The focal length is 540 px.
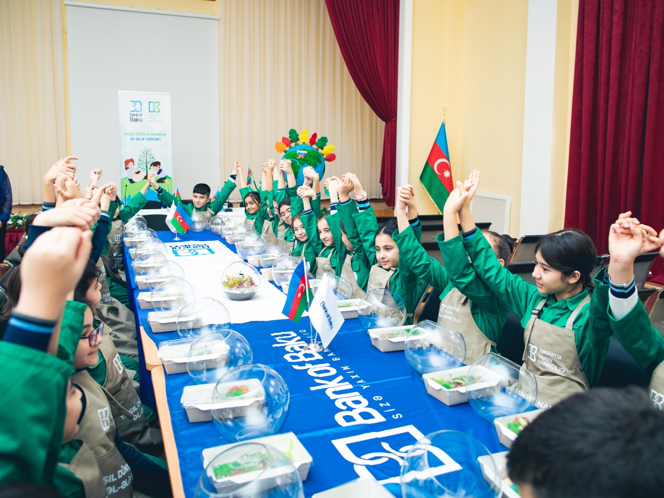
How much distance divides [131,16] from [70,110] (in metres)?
1.74

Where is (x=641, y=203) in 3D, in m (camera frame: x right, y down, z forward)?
(2.73, -0.40, 4.76)

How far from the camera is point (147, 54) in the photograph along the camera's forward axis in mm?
8632

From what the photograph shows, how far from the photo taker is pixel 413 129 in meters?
7.43

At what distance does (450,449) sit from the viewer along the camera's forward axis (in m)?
1.23

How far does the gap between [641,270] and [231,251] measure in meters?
3.07

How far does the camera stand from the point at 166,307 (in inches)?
106

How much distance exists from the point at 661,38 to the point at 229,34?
652 cm

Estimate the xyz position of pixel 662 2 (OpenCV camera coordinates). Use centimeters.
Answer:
(271, -201, 441)

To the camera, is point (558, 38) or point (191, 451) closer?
point (191, 451)

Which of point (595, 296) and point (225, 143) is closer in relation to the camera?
point (595, 296)

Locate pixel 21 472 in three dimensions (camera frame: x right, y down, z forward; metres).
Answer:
(-0.38, 0.28, 0.68)

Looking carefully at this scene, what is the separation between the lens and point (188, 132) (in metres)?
9.02

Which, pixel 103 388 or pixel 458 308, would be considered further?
pixel 458 308

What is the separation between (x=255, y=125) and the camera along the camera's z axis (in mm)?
9283

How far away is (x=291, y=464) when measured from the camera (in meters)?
1.10

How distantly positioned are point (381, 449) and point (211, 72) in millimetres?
8556

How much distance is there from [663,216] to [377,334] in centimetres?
366

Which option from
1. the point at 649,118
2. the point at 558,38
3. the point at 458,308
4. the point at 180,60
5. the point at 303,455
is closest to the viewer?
the point at 303,455

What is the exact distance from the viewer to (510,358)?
2.50 m

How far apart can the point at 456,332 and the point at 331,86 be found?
8421 mm

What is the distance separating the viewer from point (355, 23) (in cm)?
829

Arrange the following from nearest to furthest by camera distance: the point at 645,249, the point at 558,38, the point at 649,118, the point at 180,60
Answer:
the point at 645,249 < the point at 649,118 < the point at 558,38 < the point at 180,60
